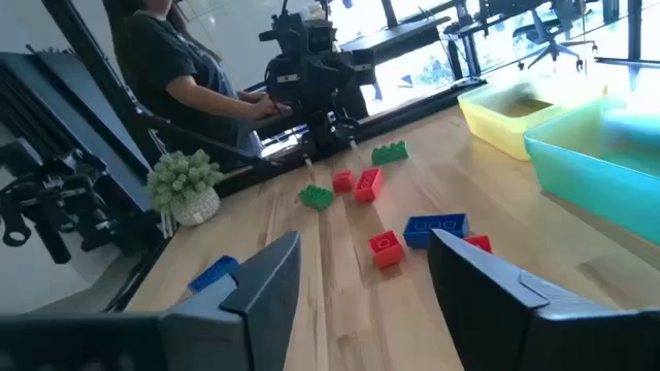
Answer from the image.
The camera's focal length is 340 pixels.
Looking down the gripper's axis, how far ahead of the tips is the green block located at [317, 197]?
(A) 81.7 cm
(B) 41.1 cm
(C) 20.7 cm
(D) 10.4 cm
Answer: B
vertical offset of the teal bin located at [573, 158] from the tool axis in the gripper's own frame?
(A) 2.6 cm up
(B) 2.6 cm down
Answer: B
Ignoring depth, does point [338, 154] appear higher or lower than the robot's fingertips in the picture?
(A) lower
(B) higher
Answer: B
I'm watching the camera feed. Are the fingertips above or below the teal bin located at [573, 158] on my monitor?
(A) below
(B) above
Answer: A
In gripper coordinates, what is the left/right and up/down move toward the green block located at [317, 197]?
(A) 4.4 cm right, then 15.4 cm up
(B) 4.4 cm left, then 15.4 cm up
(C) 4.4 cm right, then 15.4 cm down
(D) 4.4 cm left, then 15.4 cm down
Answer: D
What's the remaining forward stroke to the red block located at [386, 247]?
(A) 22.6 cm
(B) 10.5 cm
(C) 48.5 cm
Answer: A
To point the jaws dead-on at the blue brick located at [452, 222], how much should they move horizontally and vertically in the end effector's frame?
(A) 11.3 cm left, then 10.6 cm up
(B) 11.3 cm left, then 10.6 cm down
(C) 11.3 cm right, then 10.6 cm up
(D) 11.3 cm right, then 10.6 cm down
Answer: D
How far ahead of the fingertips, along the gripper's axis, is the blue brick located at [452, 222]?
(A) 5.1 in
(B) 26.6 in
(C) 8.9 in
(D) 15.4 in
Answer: C
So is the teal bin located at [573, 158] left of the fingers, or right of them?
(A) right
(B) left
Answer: A
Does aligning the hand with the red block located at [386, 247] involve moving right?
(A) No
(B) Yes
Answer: B
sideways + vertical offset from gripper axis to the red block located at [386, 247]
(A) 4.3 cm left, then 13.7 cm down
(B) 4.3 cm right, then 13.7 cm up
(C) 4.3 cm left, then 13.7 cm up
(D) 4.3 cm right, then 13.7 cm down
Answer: D
